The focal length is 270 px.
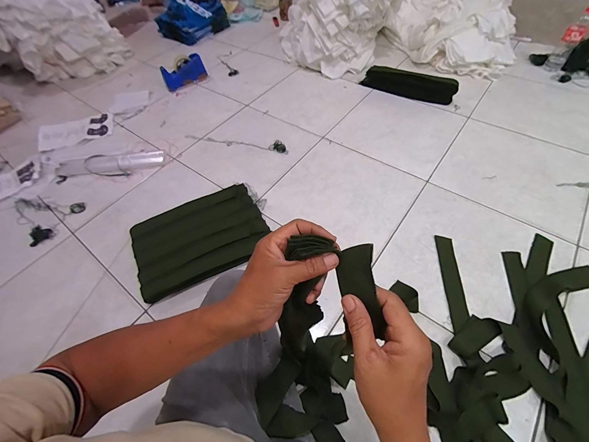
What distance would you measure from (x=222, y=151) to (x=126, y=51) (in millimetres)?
1030

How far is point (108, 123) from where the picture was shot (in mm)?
1147

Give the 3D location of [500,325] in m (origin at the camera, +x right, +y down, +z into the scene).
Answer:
(0.459, 0.232, 0.592)

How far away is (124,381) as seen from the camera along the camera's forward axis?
0.962 feet

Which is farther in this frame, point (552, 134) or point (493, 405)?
point (552, 134)

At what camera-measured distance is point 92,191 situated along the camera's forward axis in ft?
3.013

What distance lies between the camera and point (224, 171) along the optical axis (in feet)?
3.080

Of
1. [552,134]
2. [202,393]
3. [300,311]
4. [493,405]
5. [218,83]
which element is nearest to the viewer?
[300,311]

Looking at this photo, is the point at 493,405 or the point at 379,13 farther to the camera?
the point at 379,13

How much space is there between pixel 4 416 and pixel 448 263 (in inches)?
31.08

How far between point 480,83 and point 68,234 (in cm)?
167.9

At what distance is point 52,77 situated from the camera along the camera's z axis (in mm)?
1353

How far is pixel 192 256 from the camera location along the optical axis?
713 mm

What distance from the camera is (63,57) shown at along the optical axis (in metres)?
1.272

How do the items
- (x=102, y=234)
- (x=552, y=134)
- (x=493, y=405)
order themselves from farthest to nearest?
1. (x=552, y=134)
2. (x=102, y=234)
3. (x=493, y=405)

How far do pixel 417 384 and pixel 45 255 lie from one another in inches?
40.45

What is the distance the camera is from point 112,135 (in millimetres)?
1130

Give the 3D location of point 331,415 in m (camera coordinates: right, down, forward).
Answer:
(0.073, 0.379, 0.518)

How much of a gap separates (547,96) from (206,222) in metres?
1.405

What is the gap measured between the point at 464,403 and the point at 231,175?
33.55 inches

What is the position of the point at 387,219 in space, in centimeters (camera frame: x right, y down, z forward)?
(27.1, -0.4, 77.6)

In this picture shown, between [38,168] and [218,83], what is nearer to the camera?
[38,168]

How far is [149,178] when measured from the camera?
946 mm
